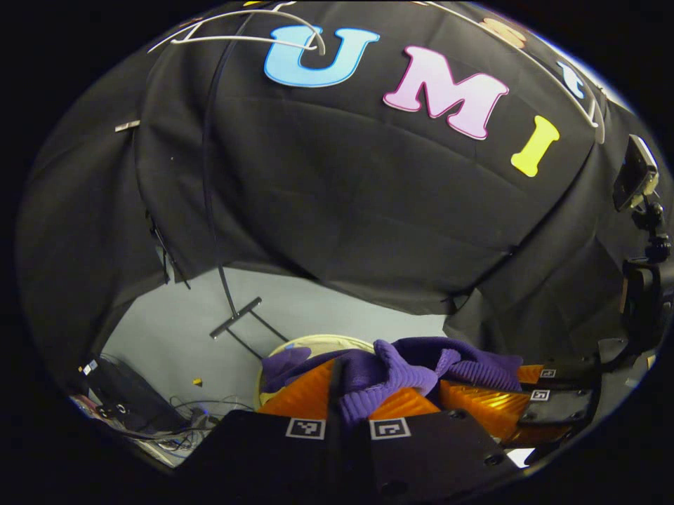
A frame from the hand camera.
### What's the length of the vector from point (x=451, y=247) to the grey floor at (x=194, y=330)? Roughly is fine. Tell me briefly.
Estimated: 43 inches.

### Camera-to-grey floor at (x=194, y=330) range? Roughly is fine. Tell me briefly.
Close to 29 inches.

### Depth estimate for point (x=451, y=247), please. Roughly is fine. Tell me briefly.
Approximately 30 inches.

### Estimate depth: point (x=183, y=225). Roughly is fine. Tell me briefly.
Around 32 inches.

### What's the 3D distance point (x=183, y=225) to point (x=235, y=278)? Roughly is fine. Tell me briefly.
Looks like 15 inches.

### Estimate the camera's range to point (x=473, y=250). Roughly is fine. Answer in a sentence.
It's 30 inches away.

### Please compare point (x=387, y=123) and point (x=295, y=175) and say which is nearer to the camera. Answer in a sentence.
Point (x=387, y=123) is in front.

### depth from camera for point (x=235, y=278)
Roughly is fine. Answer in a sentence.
The depth is 39 inches.

